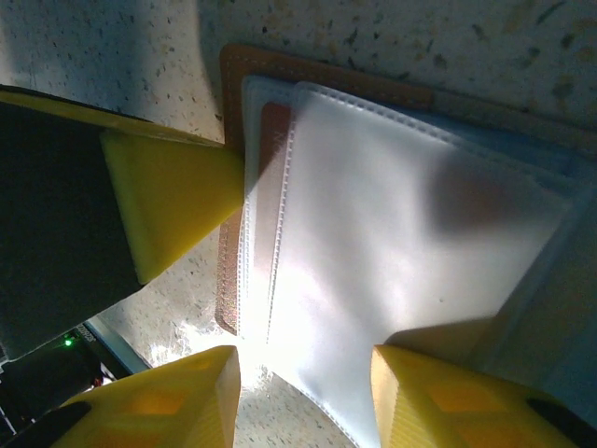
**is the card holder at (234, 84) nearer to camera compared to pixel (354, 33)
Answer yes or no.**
no

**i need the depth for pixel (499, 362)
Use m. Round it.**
0.08 meters

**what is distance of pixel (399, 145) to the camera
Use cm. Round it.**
7 centimeters

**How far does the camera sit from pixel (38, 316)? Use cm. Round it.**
8 centimeters

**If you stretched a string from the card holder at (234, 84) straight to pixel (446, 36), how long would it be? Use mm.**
58 millimeters

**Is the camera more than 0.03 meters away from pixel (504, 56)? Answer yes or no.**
yes

